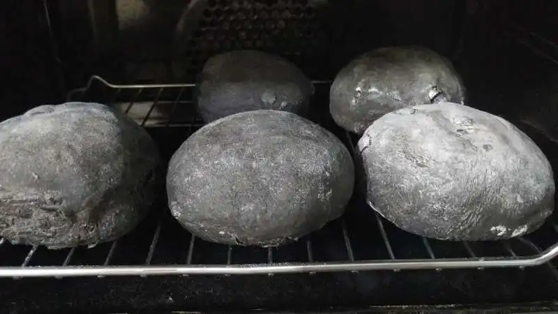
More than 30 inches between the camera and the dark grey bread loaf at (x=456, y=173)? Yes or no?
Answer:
No.
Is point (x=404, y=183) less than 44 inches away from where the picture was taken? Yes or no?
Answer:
Yes.
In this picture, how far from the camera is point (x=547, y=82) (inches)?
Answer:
26.4
